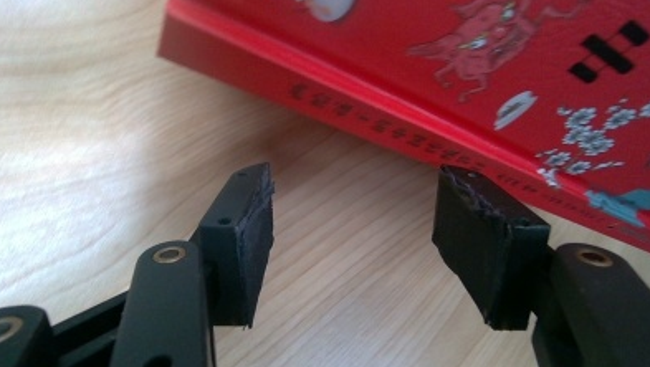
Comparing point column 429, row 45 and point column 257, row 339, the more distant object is point column 257, row 339.
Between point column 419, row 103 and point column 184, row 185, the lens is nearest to point column 419, row 103.
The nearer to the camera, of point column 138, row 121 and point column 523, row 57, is point column 523, row 57.
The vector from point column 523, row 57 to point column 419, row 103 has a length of 3.0 centimetres.
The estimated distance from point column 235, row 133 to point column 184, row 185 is 3.5 centimetres.
